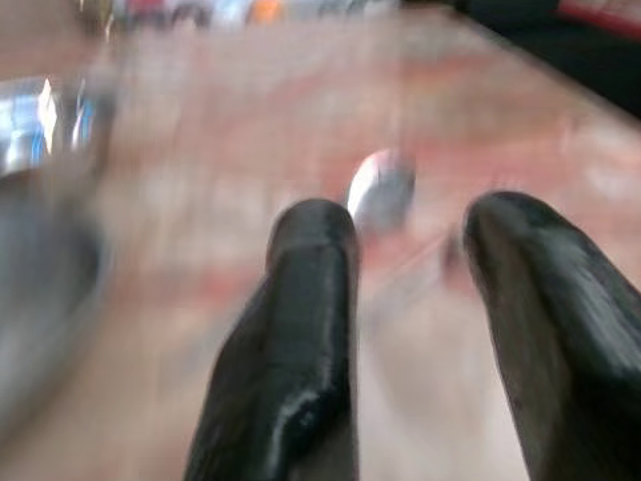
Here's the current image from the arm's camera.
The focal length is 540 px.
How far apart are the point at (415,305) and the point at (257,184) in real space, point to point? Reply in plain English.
I'd say 15.8 cm.

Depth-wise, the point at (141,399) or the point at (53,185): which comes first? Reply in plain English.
The point at (141,399) is in front.

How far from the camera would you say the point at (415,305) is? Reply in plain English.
22.2 cm or so.

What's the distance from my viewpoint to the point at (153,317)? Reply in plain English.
Estimated at 23.0 cm.

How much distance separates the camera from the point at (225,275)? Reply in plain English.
25.5 cm, roughly.

